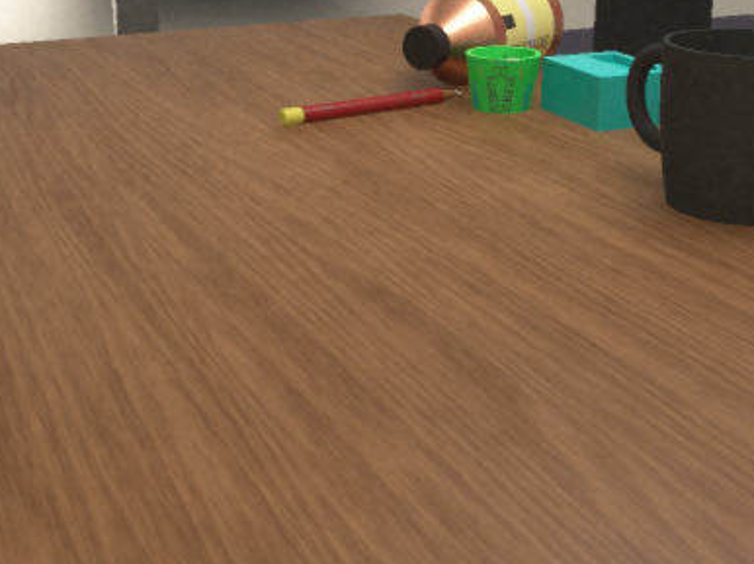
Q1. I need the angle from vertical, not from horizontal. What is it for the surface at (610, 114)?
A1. 0°

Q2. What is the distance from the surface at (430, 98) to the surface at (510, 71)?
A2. 0.06m

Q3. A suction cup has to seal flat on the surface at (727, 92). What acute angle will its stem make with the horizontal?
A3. 1°

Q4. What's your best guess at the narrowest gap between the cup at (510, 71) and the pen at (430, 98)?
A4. 0.01m

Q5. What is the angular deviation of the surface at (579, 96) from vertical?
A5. 0°

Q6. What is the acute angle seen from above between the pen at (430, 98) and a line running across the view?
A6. 32°

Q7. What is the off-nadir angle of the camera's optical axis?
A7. 68°

